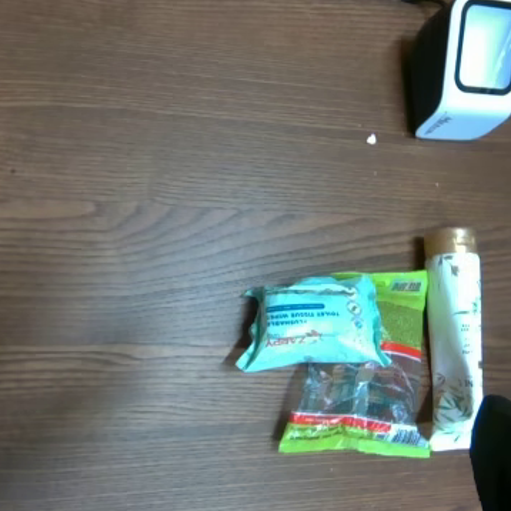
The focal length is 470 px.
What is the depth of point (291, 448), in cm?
40.4
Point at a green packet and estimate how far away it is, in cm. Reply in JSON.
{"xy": [363, 398], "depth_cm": 40.9}
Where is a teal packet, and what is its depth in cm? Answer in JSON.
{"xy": [314, 326], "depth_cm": 38.0}
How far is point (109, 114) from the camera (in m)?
0.42
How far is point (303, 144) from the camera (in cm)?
46.6
